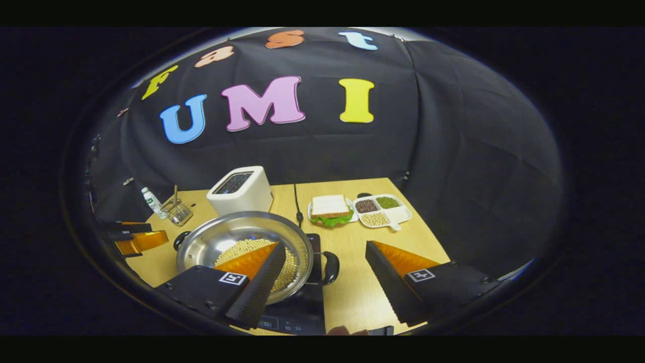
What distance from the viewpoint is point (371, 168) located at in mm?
726

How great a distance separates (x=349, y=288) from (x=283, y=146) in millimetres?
614

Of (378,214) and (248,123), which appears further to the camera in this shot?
(248,123)

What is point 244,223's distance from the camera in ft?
0.905

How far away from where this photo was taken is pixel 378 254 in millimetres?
111

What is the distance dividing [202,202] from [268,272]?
63.7 centimetres

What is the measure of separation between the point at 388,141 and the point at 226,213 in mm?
724

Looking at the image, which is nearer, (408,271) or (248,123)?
(408,271)

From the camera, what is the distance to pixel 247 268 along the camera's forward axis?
3.46 inches

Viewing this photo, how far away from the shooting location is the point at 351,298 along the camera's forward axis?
0.193 m

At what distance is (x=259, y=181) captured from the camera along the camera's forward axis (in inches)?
15.50

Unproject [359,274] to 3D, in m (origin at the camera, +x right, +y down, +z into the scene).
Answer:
(0.068, 0.171, 0.242)

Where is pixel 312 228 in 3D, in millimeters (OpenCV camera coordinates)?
(-25, 96, 363)

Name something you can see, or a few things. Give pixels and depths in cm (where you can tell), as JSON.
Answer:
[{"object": "cooktop", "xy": [297, 312]}, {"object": "divided grain tray", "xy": [383, 209], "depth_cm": 38.3}, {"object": "sandwich plate", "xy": [330, 209], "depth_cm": 36.6}]

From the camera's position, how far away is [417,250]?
0.269 m

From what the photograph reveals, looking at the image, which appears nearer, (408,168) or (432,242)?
(432,242)

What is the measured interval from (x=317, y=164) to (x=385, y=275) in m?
0.634

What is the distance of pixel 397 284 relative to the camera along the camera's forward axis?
0.068m
